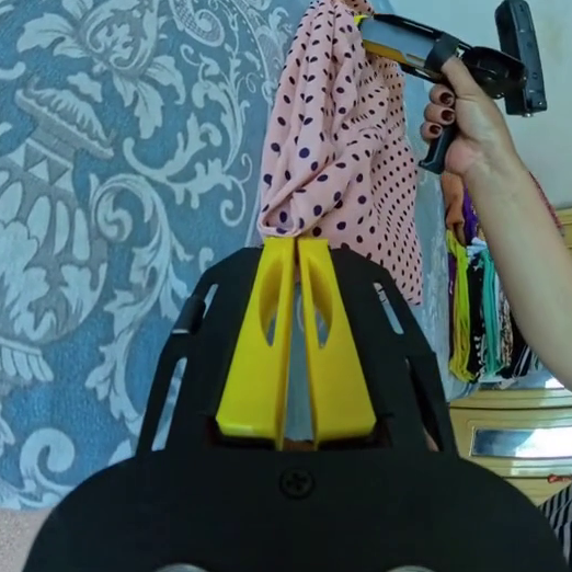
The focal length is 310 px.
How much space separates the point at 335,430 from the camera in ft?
0.21

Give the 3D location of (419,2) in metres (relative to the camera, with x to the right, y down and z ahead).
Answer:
(0.439, -0.918, 0.672)

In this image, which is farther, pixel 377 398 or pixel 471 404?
pixel 471 404

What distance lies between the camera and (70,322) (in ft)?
0.37

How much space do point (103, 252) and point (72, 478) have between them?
10.4cm

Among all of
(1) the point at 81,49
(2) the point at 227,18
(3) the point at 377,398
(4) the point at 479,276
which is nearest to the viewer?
(3) the point at 377,398

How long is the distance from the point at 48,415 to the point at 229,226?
0.481 feet

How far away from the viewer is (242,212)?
205mm

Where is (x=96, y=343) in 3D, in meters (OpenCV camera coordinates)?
(-0.083, 0.027, 0.122)

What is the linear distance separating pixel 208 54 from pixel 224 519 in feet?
0.82

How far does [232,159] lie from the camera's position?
0.20 metres

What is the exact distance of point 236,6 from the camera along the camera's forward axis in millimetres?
199

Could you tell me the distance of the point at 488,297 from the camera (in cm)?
86.0

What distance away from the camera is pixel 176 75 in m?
0.16

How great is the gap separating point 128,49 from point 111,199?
0.09 meters

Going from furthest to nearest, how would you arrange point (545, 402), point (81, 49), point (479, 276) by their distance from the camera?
point (545, 402), point (479, 276), point (81, 49)

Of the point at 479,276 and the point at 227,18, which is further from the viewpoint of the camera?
the point at 479,276

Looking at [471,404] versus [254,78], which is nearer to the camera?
[254,78]

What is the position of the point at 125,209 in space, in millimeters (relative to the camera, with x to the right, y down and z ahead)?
(-79, -36, 136)

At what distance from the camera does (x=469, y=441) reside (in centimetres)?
174.8

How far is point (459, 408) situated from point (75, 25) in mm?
2327

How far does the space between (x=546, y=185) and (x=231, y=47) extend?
2.13 m

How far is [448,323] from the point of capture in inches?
35.52
